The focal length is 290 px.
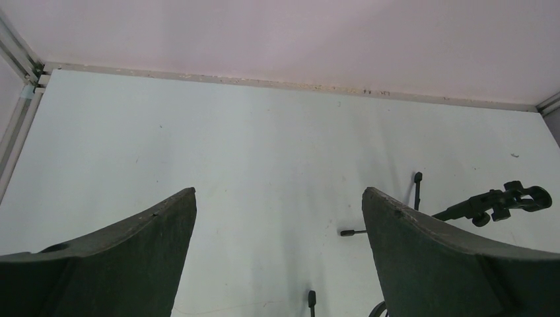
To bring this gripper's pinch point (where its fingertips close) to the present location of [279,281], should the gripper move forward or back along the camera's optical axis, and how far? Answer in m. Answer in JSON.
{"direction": "forward", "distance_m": 0.274}

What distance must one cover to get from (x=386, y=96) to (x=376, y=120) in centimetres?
8.6

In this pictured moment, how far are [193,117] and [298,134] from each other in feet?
0.640

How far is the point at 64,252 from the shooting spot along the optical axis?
68mm

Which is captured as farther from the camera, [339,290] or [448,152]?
[448,152]

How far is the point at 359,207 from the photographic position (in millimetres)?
504

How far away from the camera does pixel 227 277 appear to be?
411 millimetres

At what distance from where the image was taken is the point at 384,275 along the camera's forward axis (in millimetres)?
118

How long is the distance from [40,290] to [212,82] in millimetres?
543

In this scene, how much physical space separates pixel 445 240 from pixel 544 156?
81.6cm

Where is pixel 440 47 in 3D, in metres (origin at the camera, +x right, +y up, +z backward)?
(0.308, 0.216, -0.547)

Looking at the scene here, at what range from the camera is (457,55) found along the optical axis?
56.8 cm

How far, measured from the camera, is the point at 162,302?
4.23 inches

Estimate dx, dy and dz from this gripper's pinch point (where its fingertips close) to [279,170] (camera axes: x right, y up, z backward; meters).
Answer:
(-0.003, -0.001, -0.355)

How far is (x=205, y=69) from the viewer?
558 mm

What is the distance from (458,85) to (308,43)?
39.1cm

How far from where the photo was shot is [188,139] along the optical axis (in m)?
0.494

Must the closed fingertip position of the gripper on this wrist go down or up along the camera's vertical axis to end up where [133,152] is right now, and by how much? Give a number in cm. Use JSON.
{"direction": "up", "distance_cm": 3.0}

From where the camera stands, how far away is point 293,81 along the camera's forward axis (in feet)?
1.983

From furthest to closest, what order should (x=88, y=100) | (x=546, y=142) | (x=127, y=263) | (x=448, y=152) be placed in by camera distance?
(x=546, y=142), (x=448, y=152), (x=88, y=100), (x=127, y=263)

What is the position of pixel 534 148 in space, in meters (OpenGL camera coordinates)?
(0.598, 0.025, -0.666)

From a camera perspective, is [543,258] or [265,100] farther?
[265,100]

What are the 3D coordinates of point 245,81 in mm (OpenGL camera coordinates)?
(-74, 159, -584)

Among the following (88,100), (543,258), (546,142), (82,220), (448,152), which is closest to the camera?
(543,258)

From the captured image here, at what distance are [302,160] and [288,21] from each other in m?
0.239

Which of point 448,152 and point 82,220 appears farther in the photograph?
point 448,152

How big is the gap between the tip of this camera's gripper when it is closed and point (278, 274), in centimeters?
31.8
